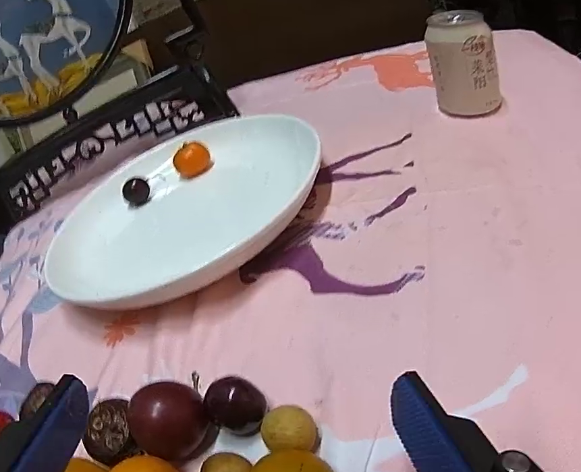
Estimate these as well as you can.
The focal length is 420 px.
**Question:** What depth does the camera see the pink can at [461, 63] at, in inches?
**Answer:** 12 inches

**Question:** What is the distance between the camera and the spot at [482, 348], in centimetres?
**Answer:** 18 centimetres

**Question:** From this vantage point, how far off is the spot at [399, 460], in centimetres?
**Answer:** 15 centimetres

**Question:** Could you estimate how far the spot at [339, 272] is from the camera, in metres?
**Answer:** 0.25 metres

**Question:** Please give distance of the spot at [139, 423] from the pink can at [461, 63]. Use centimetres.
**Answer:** 35 centimetres

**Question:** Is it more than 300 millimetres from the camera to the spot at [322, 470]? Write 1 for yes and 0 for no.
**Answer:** 0

